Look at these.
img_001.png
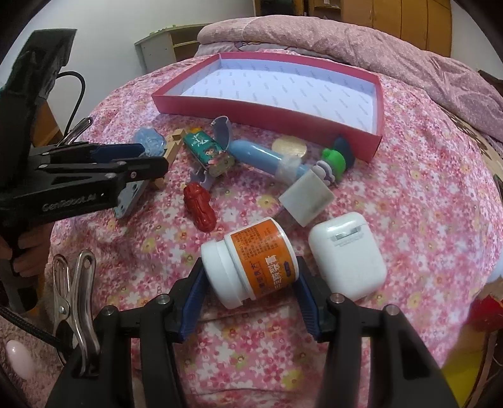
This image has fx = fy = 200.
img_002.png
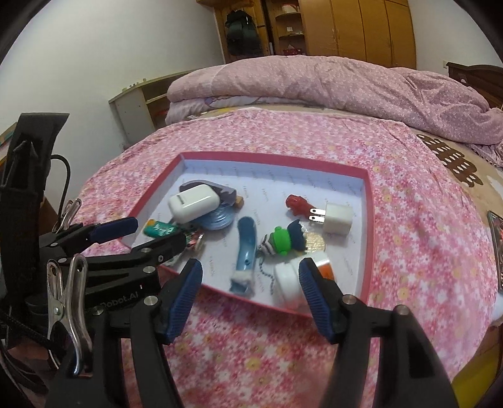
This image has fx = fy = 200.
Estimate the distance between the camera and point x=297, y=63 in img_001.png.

Approx. 9.6 inches

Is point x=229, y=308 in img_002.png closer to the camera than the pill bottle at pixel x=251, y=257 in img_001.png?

No

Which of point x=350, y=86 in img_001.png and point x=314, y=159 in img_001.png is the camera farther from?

Point x=350, y=86 in img_001.png

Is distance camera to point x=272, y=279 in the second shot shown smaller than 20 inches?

Yes

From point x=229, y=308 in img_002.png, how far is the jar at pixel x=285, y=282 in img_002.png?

Approx. 2.7 inches

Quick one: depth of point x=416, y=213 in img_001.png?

Approx. 4.7 inches

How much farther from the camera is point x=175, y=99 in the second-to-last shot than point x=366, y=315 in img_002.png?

5.6 inches

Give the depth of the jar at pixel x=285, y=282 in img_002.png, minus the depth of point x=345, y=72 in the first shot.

-3.4 inches

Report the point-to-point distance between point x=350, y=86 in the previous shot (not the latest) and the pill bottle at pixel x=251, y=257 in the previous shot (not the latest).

Approx. 11.4 inches

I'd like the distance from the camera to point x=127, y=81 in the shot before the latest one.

Approx. 44.4 inches

